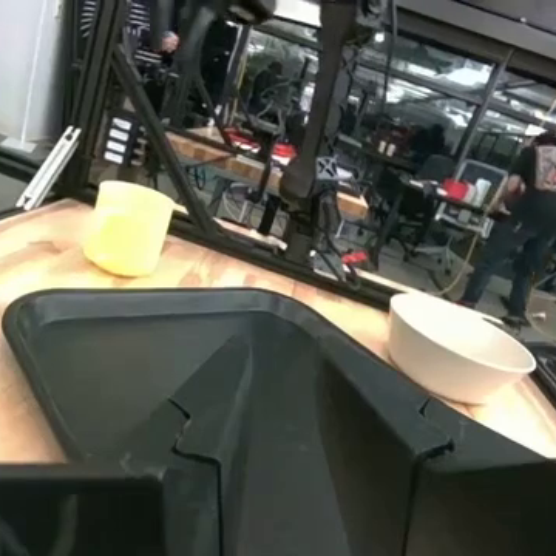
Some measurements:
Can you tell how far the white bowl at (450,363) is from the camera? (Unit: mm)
515 mm
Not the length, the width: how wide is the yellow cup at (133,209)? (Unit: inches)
3.3 in
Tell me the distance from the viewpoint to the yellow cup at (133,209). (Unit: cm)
55.2 cm
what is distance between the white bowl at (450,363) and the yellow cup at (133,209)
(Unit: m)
0.371 m
